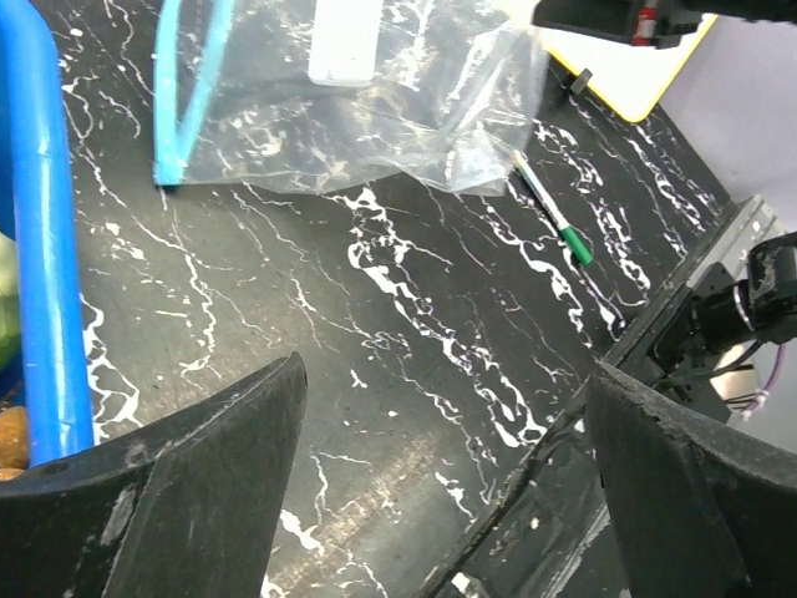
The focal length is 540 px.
How far sideways must you move the gripper to be aligned with the food at (6, 435)? (Unit: centimetres) Number only. Count left as positive.
Answer:
+17.3
How much does the wrist need to advance for the fingertips to be even with the food at (6, 435)? (Unit: centimetres) Number only.
Answer:
1.2
